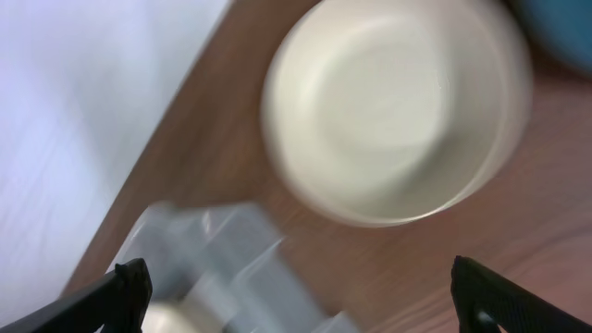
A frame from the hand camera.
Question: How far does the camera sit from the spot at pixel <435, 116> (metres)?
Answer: Close to 0.272 m.

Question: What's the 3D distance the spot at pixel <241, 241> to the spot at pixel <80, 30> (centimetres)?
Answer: About 28.6 cm.

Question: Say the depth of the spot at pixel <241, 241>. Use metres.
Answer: 0.386 m.

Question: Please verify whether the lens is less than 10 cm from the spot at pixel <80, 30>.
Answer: no

